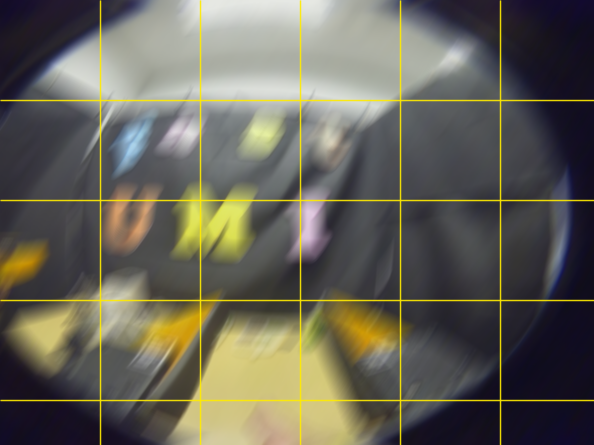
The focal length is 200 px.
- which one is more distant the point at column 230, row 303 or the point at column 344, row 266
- The point at column 344, row 266
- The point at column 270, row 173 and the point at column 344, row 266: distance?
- 68 cm
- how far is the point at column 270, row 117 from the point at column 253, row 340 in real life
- 133 cm
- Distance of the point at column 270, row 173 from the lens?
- 102 cm
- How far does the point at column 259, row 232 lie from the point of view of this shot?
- 97 cm
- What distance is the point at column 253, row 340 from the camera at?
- 59 cm
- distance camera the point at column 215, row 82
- 110 cm
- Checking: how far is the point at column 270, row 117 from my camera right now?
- 108 cm
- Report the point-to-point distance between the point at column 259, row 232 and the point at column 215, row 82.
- 139 cm
